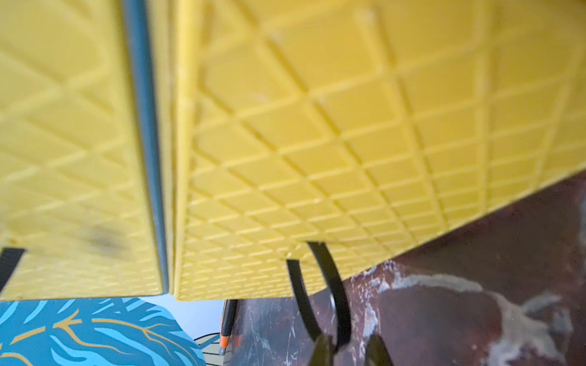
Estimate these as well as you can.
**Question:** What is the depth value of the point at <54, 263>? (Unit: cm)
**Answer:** about 11.3 cm

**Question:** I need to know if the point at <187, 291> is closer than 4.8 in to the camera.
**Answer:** no

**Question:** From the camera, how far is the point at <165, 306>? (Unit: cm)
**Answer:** about 64.3 cm

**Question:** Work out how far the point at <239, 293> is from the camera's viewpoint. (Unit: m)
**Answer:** about 0.169 m

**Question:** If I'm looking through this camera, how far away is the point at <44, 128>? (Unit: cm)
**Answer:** about 5.2 cm

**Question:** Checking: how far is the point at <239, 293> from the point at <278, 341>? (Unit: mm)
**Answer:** about 119 mm

